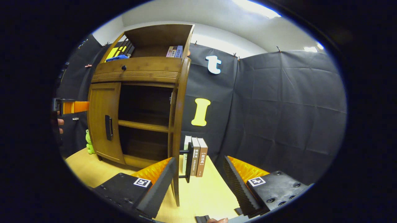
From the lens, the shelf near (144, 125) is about 41.2 centimetres away.
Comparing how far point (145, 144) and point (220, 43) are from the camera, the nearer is point (145, 144).
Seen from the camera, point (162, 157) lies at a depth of 60.3 centimetres.
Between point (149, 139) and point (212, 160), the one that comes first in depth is point (149, 139).
